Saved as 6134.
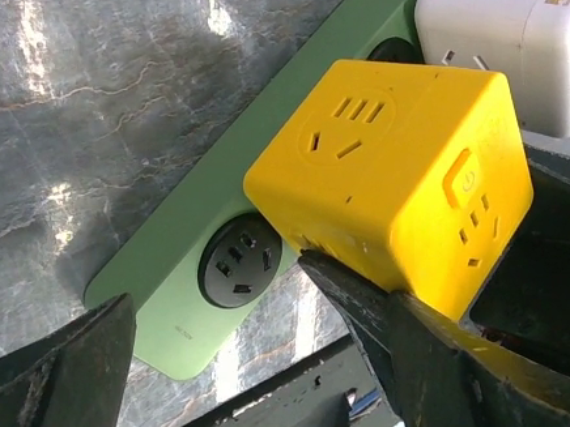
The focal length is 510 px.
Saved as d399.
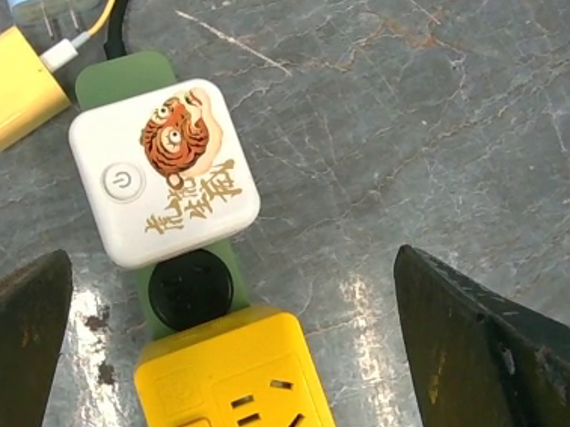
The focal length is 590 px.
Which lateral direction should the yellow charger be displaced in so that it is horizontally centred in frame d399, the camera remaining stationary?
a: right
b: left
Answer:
a
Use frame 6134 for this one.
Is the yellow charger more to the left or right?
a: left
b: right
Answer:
b
